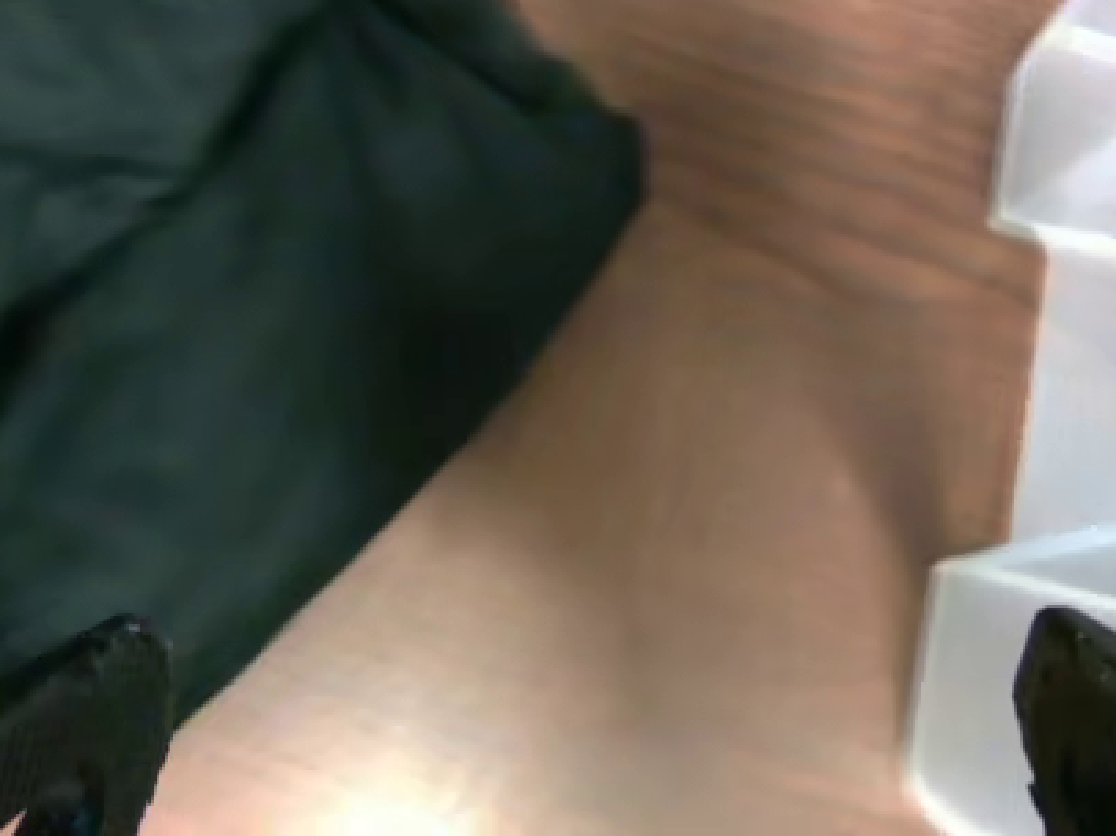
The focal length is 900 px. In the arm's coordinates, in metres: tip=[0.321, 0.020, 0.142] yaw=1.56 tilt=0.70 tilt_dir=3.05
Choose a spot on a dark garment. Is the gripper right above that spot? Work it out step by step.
Dark garment: pixel (169, 188)
Going straight down, the gripper lands at: (532, 598)
Error right in the picture ≈ -0.086 m
Error up in the picture ≈ 0.091 m
Picture right, in the arm's axes = (cos(yaw), sin(yaw)) = (cos(1.56), sin(1.56)) = (0.011, 1.000)
Picture up, in the arm's axes = (-sin(yaw), cos(yaw)) = (-1.000, 0.011)
Move = error right × picture right + error up × picture up = -0.086 × (0.011, 1.000) + 0.091 × (-1.000, 0.011) = (-0.092, -0.085) m
New position = tip + move = (0.321, 0.020) + (-0.092, -0.085) = (0.229, -0.065) m
Length of the move = √((-0.092)² + (-0.085)²) = 0.125 m
Lined up (within 0.02 m)? 0.125 ≥ 0.02, so no
